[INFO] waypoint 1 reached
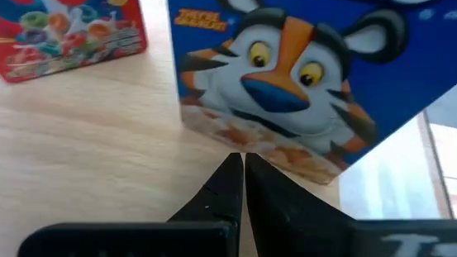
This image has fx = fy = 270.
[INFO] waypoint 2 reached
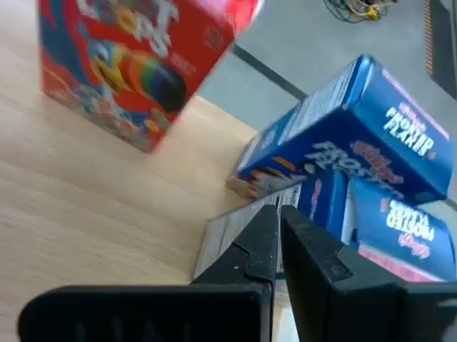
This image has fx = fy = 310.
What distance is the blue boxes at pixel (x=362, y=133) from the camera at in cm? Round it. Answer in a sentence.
Relative to the camera, the blue boxes at pixel (x=362, y=133) sit at a depth of 13 centimeters.

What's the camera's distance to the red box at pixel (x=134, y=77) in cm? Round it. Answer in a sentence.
The image puts the red box at pixel (x=134, y=77) at a depth of 15 centimeters.

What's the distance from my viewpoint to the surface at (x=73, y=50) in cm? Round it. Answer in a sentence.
Seen from the camera, the surface at (x=73, y=50) lies at a depth of 15 centimeters.

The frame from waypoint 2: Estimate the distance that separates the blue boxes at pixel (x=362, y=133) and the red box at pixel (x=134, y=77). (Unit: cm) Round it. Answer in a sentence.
The 3D distance between the blue boxes at pixel (x=362, y=133) and the red box at pixel (x=134, y=77) comes to 11 centimeters.

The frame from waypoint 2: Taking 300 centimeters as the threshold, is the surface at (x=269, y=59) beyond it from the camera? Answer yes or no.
no

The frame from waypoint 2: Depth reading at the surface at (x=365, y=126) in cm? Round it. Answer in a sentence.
The surface at (x=365, y=126) lies at roughly 13 centimeters from the camera.

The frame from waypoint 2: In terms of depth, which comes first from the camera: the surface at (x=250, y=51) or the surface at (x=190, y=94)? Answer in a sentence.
Between the surface at (x=190, y=94) and the surface at (x=250, y=51), the nearer to the camera turns out to be the surface at (x=190, y=94).

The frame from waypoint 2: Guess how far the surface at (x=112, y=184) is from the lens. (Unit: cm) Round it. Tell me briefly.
The surface at (x=112, y=184) sits 19 centimeters from the camera.

